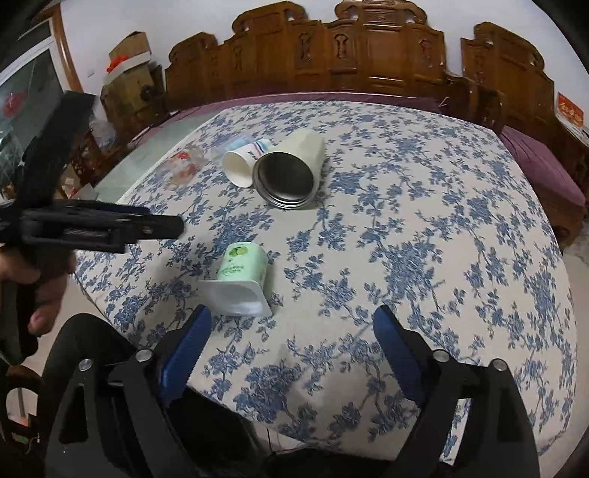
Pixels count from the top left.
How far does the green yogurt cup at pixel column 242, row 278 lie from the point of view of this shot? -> 20.6cm.
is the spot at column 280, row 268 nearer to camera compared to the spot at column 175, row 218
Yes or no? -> No.
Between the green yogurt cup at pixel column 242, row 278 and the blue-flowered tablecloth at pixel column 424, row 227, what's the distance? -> 23.9cm.
